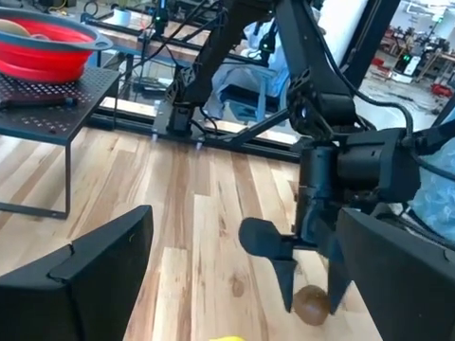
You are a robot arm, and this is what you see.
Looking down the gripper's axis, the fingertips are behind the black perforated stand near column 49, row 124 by 0.31 m.
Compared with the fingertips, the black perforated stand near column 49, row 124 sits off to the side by 0.24 m left.
